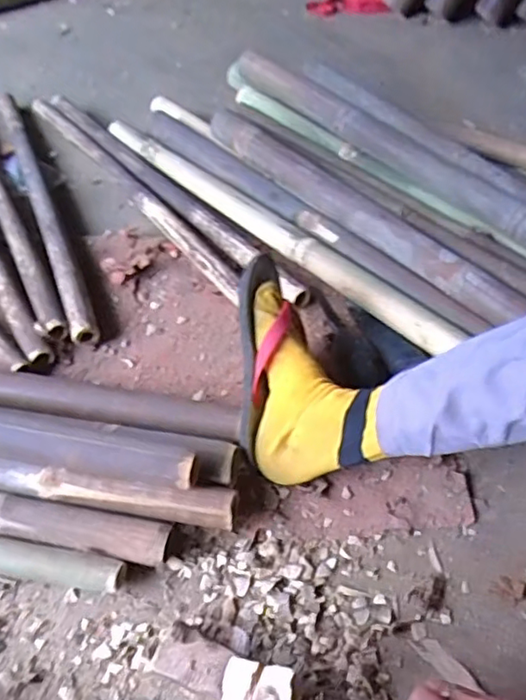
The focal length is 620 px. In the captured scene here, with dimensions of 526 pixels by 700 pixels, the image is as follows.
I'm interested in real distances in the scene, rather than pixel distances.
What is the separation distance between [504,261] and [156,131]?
1.927 ft

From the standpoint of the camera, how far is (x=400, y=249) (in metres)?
0.781

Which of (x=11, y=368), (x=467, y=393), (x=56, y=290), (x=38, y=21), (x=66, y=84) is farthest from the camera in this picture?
(x=38, y=21)

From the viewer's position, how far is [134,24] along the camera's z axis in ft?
4.633

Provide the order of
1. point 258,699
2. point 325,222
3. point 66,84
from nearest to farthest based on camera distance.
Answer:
point 258,699 < point 325,222 < point 66,84

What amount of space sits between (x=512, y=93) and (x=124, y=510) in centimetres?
101.4

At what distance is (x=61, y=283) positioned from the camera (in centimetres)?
77.8

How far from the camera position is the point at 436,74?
1211 millimetres

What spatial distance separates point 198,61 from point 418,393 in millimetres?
1044

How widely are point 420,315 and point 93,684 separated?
508 mm

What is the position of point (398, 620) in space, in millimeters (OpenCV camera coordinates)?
(125, 249, 545)

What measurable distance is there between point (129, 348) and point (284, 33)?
944 mm

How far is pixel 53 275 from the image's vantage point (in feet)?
2.609

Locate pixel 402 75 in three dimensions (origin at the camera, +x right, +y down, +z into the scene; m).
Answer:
(0.273, -0.532, 1.231)

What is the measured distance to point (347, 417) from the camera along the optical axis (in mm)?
571

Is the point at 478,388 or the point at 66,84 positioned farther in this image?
the point at 66,84

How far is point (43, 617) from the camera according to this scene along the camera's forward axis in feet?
1.793

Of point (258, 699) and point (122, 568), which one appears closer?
point (258, 699)

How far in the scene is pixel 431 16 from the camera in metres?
1.352

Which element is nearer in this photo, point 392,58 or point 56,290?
point 56,290

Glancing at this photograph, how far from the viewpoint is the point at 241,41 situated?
138.1cm

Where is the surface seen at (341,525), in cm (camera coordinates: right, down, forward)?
(7.9, 17.7, 60.4)

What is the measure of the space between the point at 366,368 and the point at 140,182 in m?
0.477
